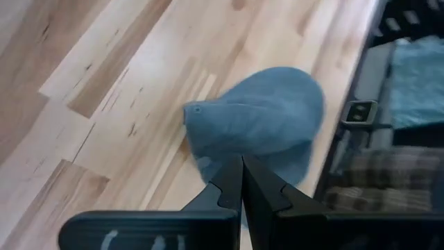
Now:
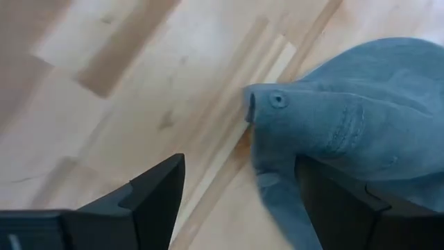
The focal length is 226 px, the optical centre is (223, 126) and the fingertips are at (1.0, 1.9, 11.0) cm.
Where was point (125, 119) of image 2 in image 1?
[104, 131]
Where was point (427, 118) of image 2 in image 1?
[282, 114]
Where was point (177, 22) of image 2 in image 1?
[134, 65]
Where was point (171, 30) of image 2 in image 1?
[131, 70]
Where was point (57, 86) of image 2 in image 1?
[55, 112]
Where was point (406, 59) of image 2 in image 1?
[282, 80]
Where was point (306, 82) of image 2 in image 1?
[221, 98]
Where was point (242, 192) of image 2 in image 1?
[189, 174]
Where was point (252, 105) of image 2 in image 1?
[184, 114]
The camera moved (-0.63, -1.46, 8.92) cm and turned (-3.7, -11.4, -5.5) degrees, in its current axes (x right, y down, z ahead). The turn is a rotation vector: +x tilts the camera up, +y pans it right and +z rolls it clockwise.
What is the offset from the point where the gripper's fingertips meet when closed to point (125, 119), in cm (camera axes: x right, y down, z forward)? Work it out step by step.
In image 1: (104, 131)
Lens distortion: small
Without the rotation = (104, 131) rotated by (3.7, 11.4, 5.5) degrees = (157, 108)
Parallax in x = 157 − 125 = 32 px
Pixels from centre = 157 − 223 = -66 px
Depth = (focal length × move right − pixels from centre × move ahead) ÷ parallax = (226 × (-0.63) − (-66) × 8.92) ÷ 32 = (-142.38 − (-588.72)) ÷ 32 = 446.34 ÷ 32 = 13.9 cm
Right of the camera = (x − centre x) × depth ÷ focal length = (125 − 223) × 13.9 ÷ 226 = -6.0 cm
Down from the camera = (y − centre y) × depth ÷ focal length = (119 − 126) × 13.9 ÷ 226 = -0.4 cm
From the fingertips = (right, down, depth) − fingertips = (-6.0, -0.4, 13.9) − (1.0, 1.9, 11.0) = (-7.0, -2.3, 2.9) cm
If I closed now, would that point be between the fingertips? no
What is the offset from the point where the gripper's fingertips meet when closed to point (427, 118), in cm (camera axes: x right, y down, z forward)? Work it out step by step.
In image 1: (282, 114)
Lens distortion: small
Without the rotation = (282, 114) rotated by (3.7, 11.4, 5.5) degrees = (335, 106)
Parallax in x = 335 − 427 = -92 px
Pixels from centre = 335 − 223 = 112 px
Depth = (focal length × move right − pixels from centre × move ahead) ÷ parallax = (226 × (-0.63) − 112 × 8.92) ÷ (-92) = (-142.38 − 999.04) ÷ (-92) = -1141.42 ÷ (-92) = 12.4 cm
Right of the camera ≈ 11.4 cm
Down from the camera ≈ -0.5 cm
From the fingertips = (right, down, depth) − fingertips = (11.4, -0.5, 12.4) − (1.0, 1.9, 11.0) = (10.4, -2.4, 1.4) cm
If I closed now, would that point be between the fingertips? no
